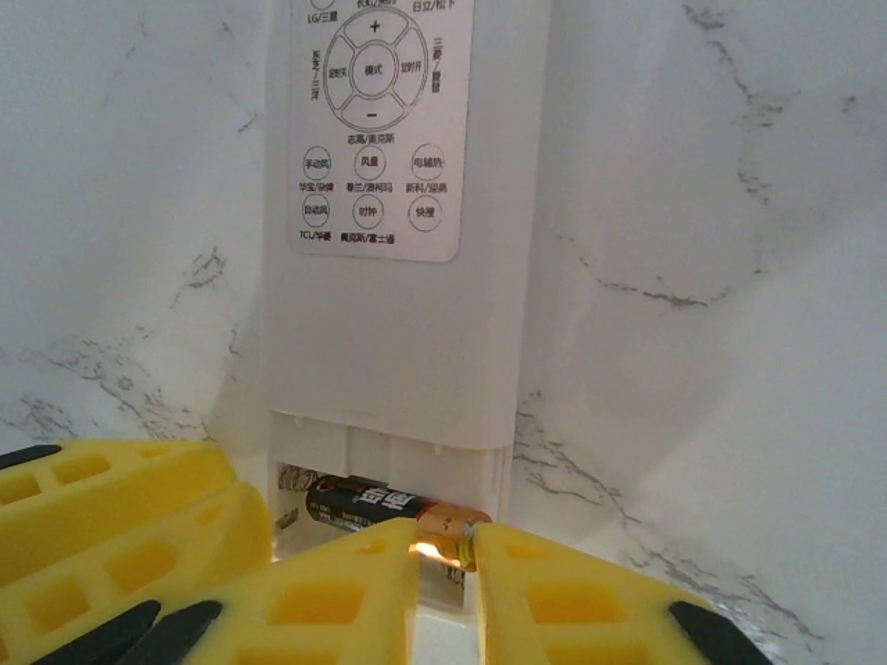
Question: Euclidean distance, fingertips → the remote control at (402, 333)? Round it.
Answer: 4 centimeters

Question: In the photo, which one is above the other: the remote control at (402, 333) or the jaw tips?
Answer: The remote control at (402, 333)

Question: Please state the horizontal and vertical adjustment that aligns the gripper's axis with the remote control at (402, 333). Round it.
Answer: 1 centimeter to the left; 3 centimeters up

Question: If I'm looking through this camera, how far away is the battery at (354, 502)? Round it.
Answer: 11 centimeters

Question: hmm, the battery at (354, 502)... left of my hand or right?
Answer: Left

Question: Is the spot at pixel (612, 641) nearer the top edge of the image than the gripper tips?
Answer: No

